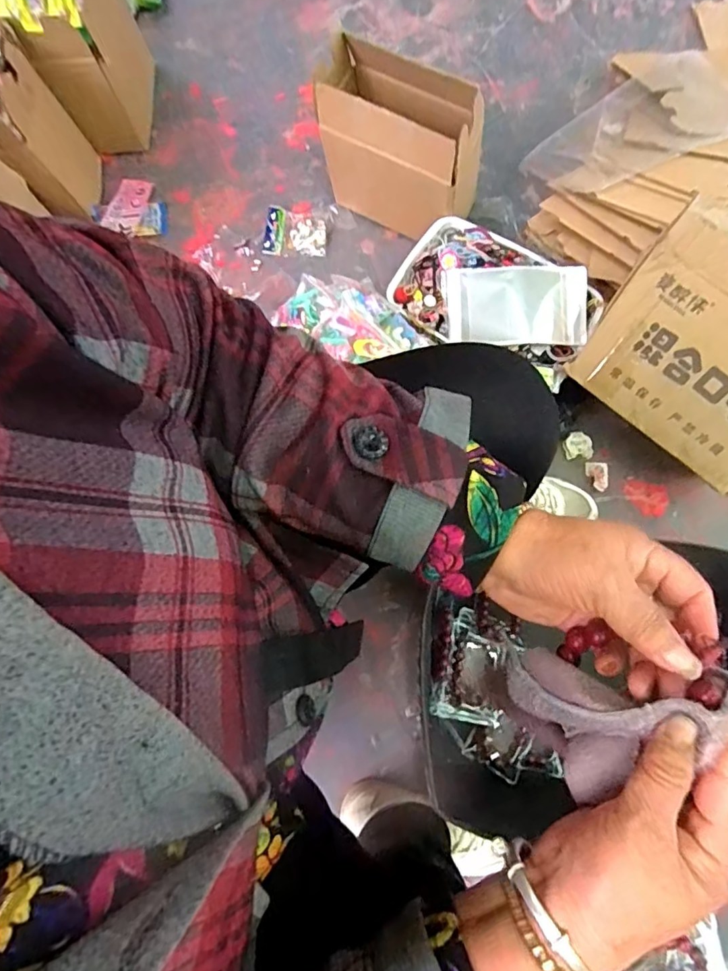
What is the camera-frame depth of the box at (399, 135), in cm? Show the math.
Edges: (400, 54), (400, 236)
Actual span across the line of sight: about 28.4 cm
Apparent span = 236 - 54 = 182 px
Focal length: about 530 px
Depth = focal length * actual span / apparent span = 530 * 28.4 / 182 = 82.7 cm
